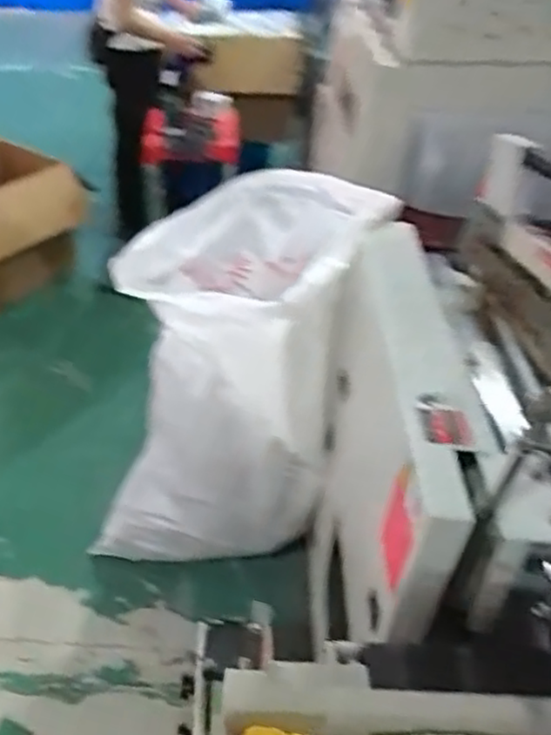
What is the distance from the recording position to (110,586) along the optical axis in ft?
4.966

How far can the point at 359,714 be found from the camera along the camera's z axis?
1.595ft

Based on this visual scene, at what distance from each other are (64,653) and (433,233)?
1128mm

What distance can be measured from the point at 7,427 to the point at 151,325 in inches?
25.94

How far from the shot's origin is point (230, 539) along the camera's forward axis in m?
1.440

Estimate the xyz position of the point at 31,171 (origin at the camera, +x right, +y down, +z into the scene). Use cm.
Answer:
(-88.8, -71.2, 246.6)

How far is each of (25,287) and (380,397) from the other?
1343 millimetres

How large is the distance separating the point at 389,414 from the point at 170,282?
0.486m

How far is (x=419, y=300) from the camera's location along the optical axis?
117.4 centimetres

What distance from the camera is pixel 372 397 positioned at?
3.839 feet

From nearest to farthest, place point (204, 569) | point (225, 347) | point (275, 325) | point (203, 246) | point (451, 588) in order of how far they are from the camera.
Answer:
point (451, 588) → point (275, 325) → point (225, 347) → point (203, 246) → point (204, 569)

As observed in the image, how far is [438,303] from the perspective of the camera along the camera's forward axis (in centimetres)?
113.2

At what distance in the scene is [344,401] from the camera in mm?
1188

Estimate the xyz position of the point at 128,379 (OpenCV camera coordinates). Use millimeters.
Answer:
(-487, 40, 2233)

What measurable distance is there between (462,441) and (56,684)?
1006mm

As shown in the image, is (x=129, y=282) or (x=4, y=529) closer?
(x=129, y=282)

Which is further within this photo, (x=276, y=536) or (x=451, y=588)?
(x=276, y=536)

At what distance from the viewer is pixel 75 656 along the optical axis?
4.448 feet

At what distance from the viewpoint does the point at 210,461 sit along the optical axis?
135.7 centimetres

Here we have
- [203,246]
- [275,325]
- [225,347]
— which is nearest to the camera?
[275,325]

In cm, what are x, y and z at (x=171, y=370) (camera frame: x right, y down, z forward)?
(-19.6, 0.7, 127.9)

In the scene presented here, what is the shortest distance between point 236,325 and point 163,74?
5.484 feet
